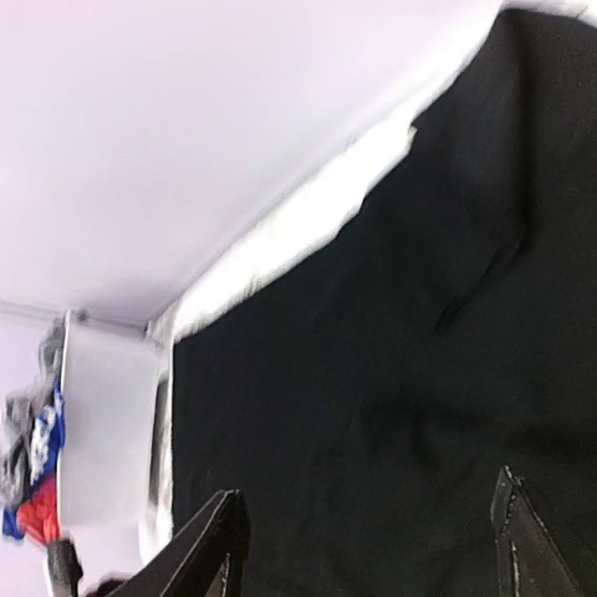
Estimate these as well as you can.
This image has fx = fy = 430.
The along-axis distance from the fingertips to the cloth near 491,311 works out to 12 centimeters.
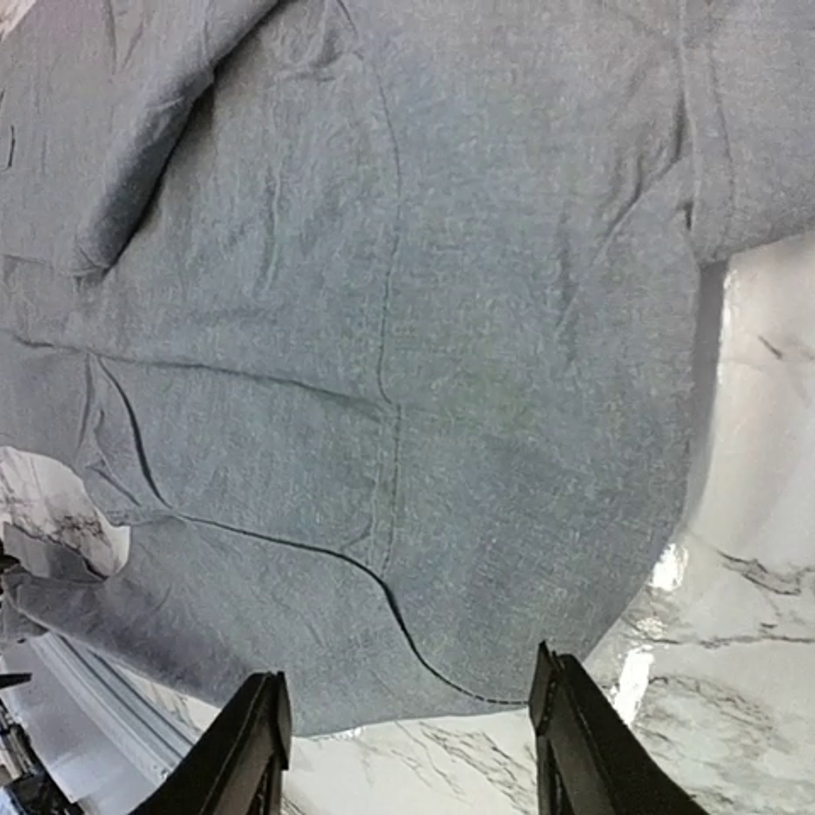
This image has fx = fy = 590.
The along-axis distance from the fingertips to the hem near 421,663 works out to 6 centimeters.
